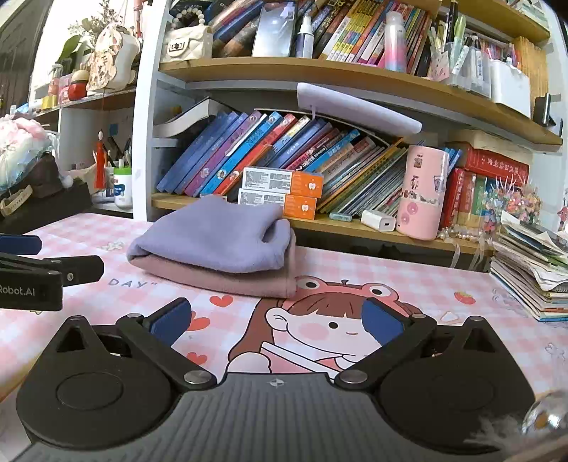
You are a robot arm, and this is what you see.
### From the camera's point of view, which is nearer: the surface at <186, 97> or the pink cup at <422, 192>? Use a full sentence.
Comparing the surface at <186, 97> with the pink cup at <422, 192>, the nearer to the camera is the pink cup at <422, 192>.

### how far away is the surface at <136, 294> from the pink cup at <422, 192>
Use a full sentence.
The actual distance between the pink cup at <422, 192> and the surface at <136, 294> is close to 44.9 centimetres.

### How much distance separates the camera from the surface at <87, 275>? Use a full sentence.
Relative to the camera, the surface at <87, 275> sits at a depth of 14.0 centimetres.

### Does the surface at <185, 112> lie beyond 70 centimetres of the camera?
no

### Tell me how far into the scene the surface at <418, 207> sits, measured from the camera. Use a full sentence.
The z-distance from the camera to the surface at <418, 207> is 40.8 centimetres.

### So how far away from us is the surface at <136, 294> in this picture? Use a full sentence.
Measured from the camera, the surface at <136, 294> is 25.8 centimetres away.

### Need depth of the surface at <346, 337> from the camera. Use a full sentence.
Along the camera's viewing axis, the surface at <346, 337> is 23.0 centimetres out.

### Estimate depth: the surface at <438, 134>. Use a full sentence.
From the viewpoint of this photo, the surface at <438, 134> is 50.5 centimetres away.

